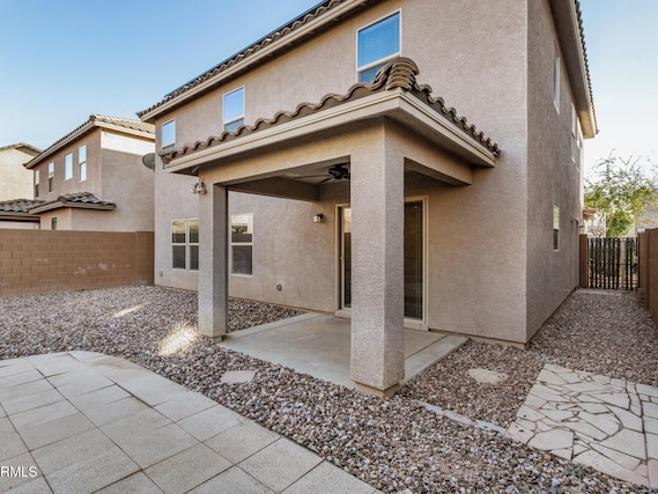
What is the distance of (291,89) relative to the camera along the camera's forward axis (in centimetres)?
922

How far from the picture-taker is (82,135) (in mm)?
16376

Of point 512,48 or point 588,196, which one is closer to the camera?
point 512,48

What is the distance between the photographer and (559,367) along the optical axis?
543cm

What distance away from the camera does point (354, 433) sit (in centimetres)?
341

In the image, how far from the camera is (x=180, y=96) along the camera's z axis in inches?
467

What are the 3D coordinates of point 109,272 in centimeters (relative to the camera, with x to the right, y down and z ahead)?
(-857, 99, 1362)

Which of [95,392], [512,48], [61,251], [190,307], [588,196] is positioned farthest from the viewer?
[588,196]

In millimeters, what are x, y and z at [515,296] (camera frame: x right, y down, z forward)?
(3165, 846, 6039)

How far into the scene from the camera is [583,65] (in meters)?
10.1

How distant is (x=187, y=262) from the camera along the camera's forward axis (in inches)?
497

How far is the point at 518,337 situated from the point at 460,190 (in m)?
2.76

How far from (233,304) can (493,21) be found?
8821mm

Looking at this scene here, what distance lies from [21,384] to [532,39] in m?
9.55

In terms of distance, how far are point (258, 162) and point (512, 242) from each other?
4.44 m

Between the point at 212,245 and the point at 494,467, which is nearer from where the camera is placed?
the point at 494,467

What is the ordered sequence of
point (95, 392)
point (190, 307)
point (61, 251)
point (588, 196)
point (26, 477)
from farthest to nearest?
point (588, 196) → point (61, 251) → point (190, 307) → point (95, 392) → point (26, 477)

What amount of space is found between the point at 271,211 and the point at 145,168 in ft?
33.5

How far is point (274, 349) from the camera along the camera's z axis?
235 inches

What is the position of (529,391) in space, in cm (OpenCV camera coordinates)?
(255, 184, 452)

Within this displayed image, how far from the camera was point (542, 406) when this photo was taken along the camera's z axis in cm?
412

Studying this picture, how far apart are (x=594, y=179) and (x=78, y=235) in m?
27.0

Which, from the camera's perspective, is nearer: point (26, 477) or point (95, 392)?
point (26, 477)
